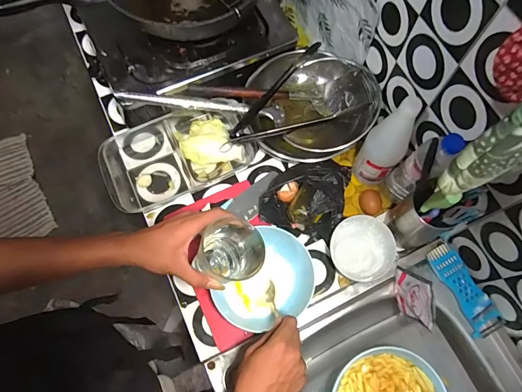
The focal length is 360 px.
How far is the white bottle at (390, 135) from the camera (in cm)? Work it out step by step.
Endpoints: (421, 102), (353, 175)
True span ~ 17.6 cm
Apparent span = sqrt((421 - 353)**2 + (175 - 102)**2) = 100 px
Depth = focal length * true span / apparent span = 360 * 17.6 / 100 = 63.4 cm
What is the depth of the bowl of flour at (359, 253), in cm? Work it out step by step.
Endpoints: (329, 248), (397, 248)
True span ~ 12.7 cm
Apparent span = 397 - 329 = 68 px
Depth = focal length * true span / apparent span = 360 * 12.7 / 68 = 67.2 cm
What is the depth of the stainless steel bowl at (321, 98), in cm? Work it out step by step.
Endpoints: (246, 85), (379, 86)
True span ~ 27.0 cm
Apparent span = sqrt((379 - 246)**2 + (86 - 85)**2) = 133 px
Depth = focal length * true span / apparent span = 360 * 27.0 / 133 = 73.1 cm
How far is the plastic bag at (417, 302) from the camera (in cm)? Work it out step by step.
Endpoints: (398, 267), (431, 330)
True span ~ 12.2 cm
Apparent span = sqrt((431 - 398)**2 + (330 - 267)**2) = 71 px
Depth = focal length * true span / apparent span = 360 * 12.2 / 71 = 61.9 cm
